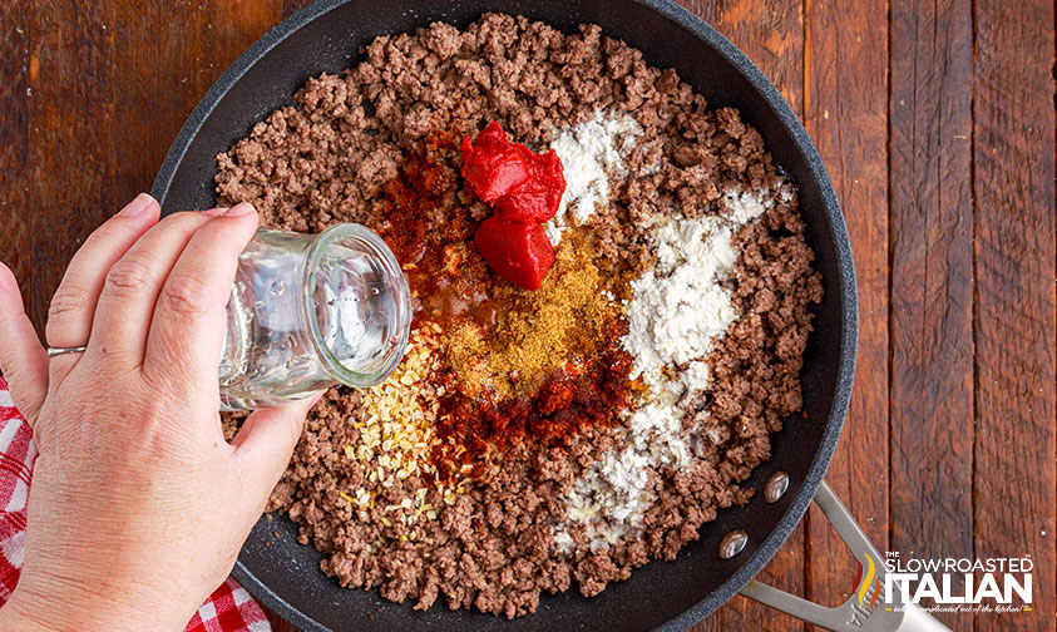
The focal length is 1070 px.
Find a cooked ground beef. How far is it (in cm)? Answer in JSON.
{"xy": [663, 179], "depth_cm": 47.8}
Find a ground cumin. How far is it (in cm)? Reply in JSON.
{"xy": [538, 327], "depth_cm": 47.3}
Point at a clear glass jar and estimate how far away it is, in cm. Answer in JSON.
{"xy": [312, 316], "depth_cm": 36.4}
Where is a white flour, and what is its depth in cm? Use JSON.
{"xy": [658, 356], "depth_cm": 47.2}
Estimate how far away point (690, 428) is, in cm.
47.3
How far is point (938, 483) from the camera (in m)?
0.504
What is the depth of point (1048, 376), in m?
0.507
